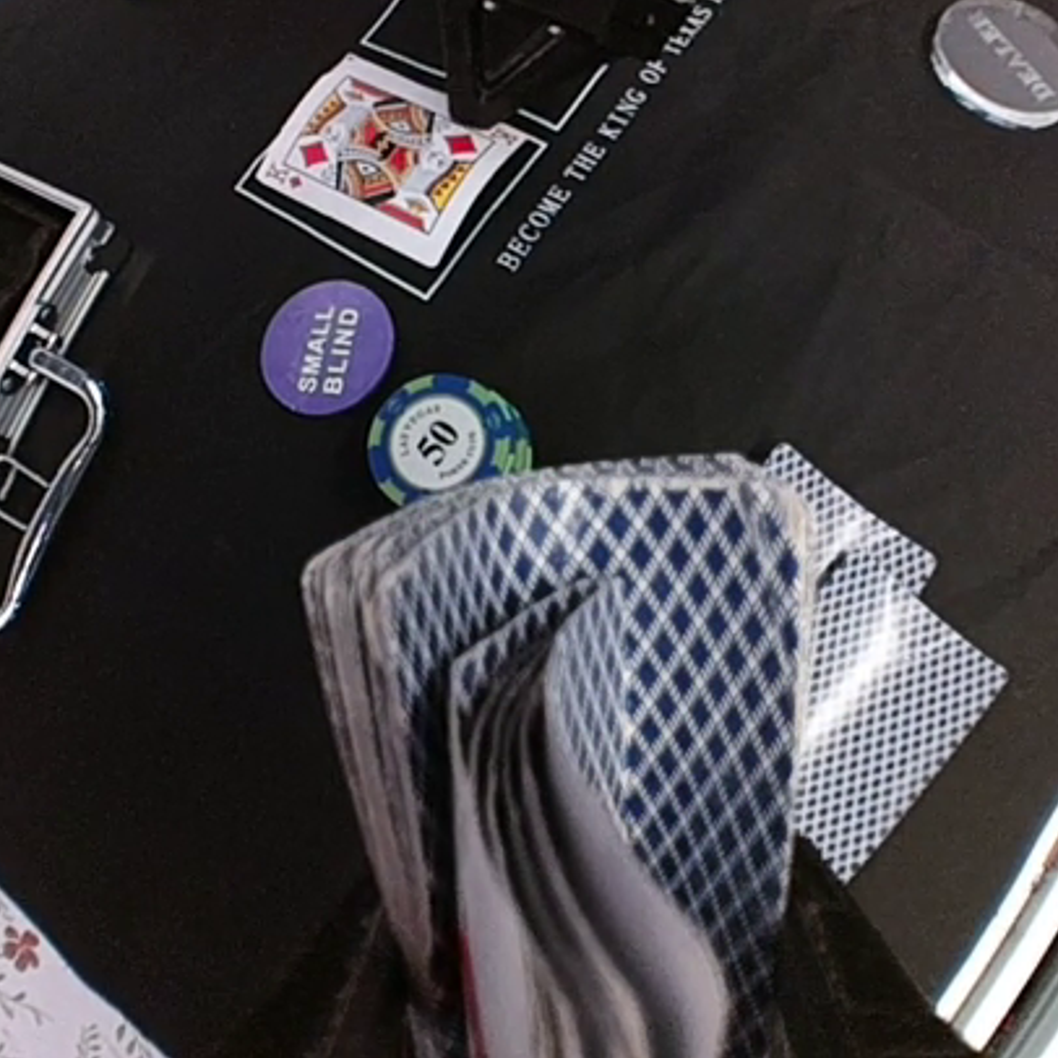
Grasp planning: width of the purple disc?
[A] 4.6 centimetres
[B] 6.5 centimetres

A

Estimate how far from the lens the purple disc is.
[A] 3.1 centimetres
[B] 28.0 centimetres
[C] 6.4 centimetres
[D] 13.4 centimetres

B

